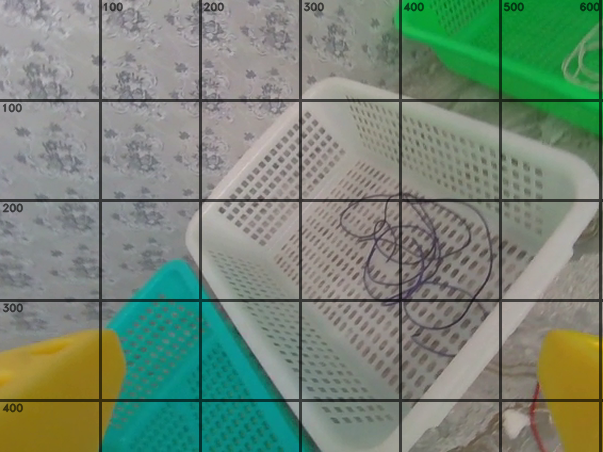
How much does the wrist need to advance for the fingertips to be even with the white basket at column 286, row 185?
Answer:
approximately 16.2 inches
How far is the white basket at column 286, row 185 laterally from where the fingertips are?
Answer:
left by 2.1 inches
